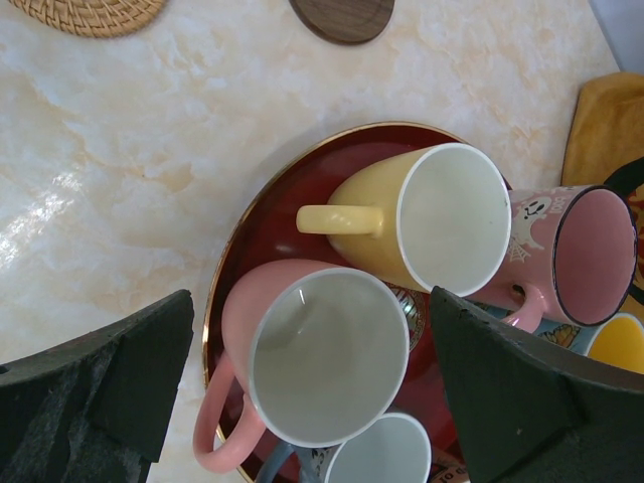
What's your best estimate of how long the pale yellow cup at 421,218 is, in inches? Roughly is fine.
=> 4
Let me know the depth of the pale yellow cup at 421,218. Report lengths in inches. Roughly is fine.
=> 10
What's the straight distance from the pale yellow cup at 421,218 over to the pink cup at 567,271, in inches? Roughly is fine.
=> 4
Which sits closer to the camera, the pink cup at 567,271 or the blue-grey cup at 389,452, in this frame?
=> blue-grey cup
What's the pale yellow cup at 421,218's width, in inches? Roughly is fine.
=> 3
